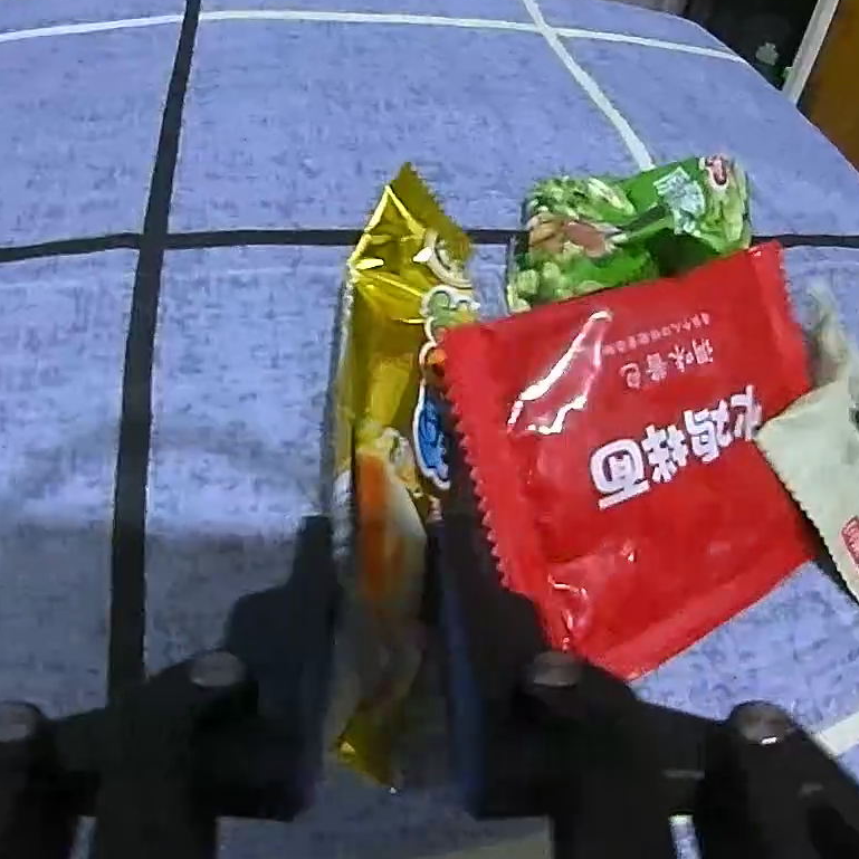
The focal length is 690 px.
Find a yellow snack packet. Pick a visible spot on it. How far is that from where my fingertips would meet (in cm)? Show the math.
Where the fingertips would meet: pixel (380, 535), depth ≈ 13.1 cm
Yellow snack packet: pixel (406, 288), depth ≈ 15.4 cm
Forward = object depth - fingertip depth = 15.4 - 13.1 = 2.3 cm
Right of the fingertips ≈ 0.6 cm
Down from the fingertips ≈ -5.0 cm
Straight-line distance = √(forward² + right² + down²) = √(2.3² + 0.6² + (-5.0)²) = 5.5 cm
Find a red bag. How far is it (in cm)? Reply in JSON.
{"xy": [611, 414], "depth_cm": 12.3}
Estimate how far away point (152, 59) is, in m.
0.245
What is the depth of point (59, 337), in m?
0.153
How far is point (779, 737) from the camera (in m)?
0.061
